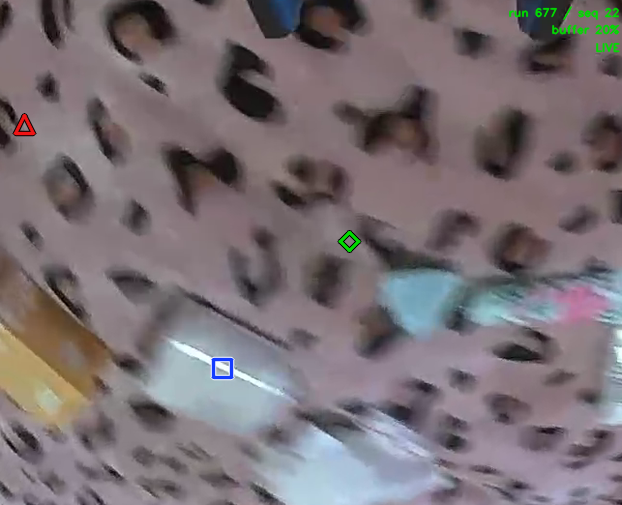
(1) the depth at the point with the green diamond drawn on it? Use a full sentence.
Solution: From the viewpoint of this photo, the point with the green diamond drawn on it is 32.5cm away.
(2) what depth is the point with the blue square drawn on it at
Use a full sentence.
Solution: From the lens, the point with the blue square drawn on it is about 32.7cm away.
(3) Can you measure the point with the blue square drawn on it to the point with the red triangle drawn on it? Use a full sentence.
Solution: The distance from the point with the blue square drawn on it to the point with the red triangle drawn on it is 17.3cm.
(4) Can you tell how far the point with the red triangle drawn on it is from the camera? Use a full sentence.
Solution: Looking through the camera, the point with the red triangle drawn on it is about 29.6cm away.
